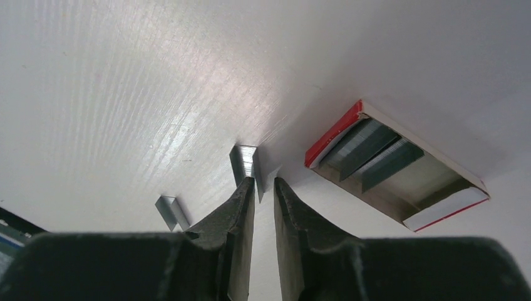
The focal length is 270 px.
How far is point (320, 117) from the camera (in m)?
0.117
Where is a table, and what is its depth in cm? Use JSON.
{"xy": [125, 75], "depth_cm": 12.8}
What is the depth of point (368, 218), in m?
0.153
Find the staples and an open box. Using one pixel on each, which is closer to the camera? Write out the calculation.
Staples: pixel (245, 164), depth ≈ 14.6 cm
Open box: pixel (394, 167), depth ≈ 11.5 cm
Comparison: 11.5 < 14.6
Answer: open box
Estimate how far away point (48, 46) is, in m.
0.129
